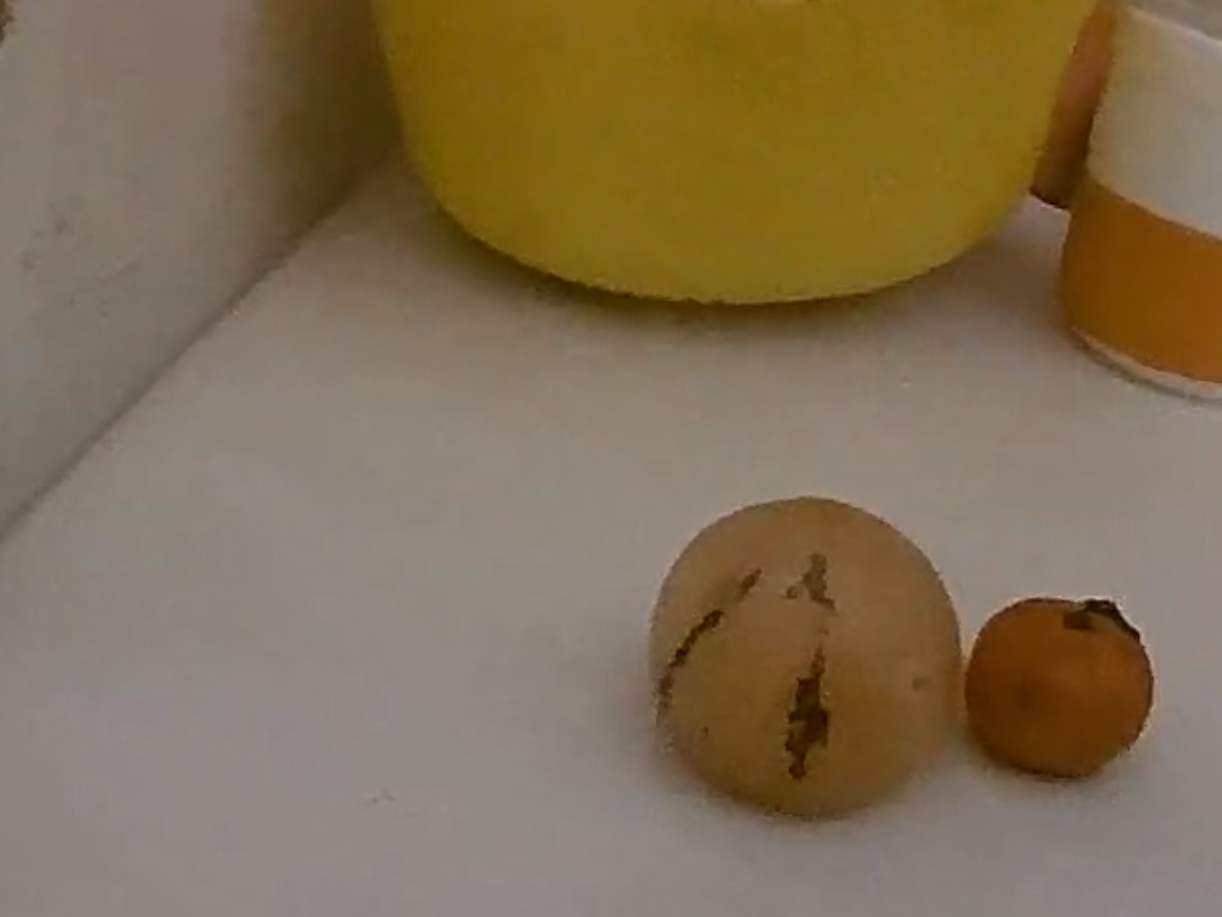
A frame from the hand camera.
Prompt: Which of the two gets the smaller horizontal pixel coordinate, the pale striped melon or the small tangerine @ 1060,685?
Response: The pale striped melon

Prompt: If this photo were rotated 180 degrees, which side would the pale striped melon be on, left or right?
Response: Left

